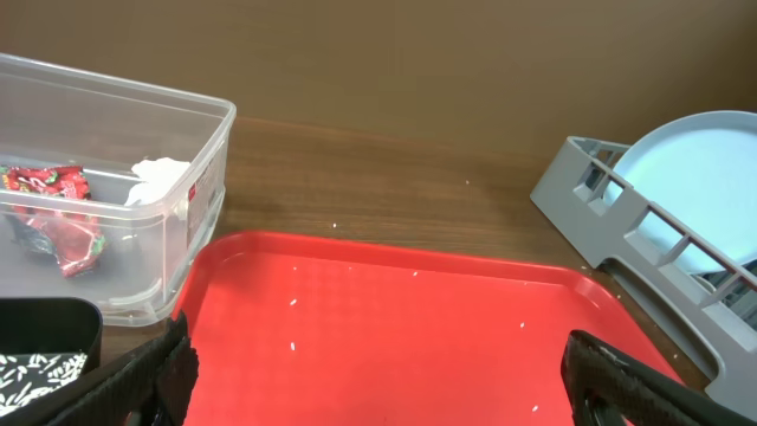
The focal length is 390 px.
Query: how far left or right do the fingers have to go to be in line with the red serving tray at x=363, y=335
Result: left by 1.2 cm
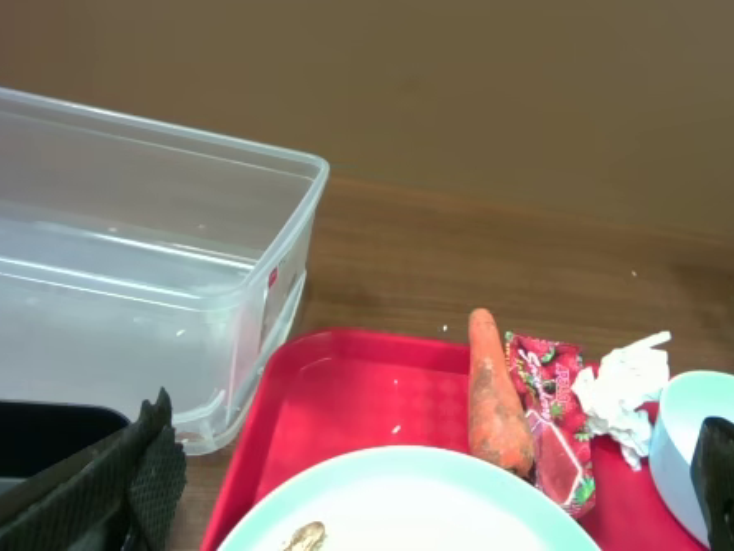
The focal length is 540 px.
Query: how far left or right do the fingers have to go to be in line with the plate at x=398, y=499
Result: left by 2.0 cm
